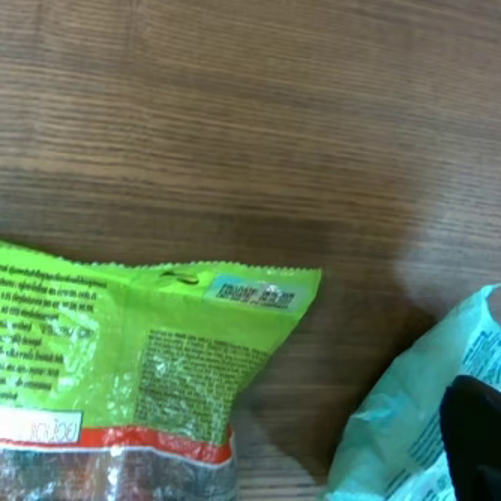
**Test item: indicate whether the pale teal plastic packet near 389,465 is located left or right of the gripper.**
I'd say right.

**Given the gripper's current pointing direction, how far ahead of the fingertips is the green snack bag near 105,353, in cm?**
Roughly 7.1 centimeters.

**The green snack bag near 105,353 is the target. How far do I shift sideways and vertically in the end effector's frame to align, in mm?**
Go 35 millimeters to the left and 47 millimeters down.

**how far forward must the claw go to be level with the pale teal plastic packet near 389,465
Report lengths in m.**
0.075 meters more.

